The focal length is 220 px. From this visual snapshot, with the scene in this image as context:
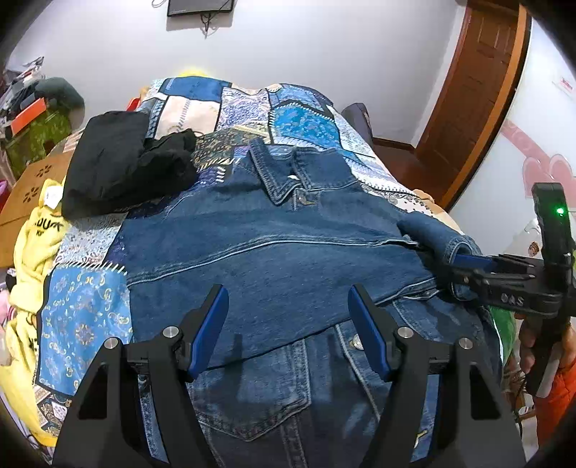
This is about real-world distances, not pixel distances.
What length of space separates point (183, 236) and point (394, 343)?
24.5cm

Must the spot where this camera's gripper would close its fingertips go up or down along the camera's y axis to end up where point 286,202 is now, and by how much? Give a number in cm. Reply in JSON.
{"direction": "up", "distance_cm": 7.5}

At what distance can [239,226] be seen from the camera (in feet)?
0.844

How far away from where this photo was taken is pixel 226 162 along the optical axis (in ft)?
1.170

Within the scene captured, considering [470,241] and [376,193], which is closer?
[470,241]

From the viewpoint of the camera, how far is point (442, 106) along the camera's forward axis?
1429 millimetres

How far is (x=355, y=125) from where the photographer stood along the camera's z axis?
142.8 centimetres

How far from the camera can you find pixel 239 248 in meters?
0.227

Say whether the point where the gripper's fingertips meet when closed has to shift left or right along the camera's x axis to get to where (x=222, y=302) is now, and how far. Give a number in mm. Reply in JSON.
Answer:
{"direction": "left", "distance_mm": 33}

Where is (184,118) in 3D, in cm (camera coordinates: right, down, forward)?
(-28.2, -30.7, 49.4)

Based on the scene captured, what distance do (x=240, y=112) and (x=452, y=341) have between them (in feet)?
2.355

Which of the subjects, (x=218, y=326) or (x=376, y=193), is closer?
(x=218, y=326)

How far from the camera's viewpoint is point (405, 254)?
26.5 centimetres

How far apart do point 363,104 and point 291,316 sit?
5.652 feet

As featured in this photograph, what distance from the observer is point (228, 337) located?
0.169m

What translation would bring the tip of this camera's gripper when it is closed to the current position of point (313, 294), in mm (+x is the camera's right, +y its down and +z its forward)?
(22, 20, 60)

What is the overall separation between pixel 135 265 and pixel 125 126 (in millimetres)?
297

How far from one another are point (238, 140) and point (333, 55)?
4.480 feet

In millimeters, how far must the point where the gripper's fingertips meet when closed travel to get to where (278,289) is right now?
65

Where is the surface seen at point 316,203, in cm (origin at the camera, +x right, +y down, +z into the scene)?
(4.1, -4.1, 31.2)

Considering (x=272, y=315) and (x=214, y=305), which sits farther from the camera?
(x=272, y=315)

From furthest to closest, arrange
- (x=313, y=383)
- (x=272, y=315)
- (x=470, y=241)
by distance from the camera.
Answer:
(x=470, y=241)
(x=272, y=315)
(x=313, y=383)

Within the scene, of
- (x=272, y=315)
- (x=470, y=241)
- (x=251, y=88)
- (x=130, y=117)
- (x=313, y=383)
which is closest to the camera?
(x=313, y=383)

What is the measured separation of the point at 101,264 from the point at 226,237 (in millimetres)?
201

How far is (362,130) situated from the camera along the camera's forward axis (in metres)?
1.433

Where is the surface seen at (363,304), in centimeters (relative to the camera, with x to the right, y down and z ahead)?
(3.5, 3.3, 9.4)

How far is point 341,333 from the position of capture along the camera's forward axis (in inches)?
6.60
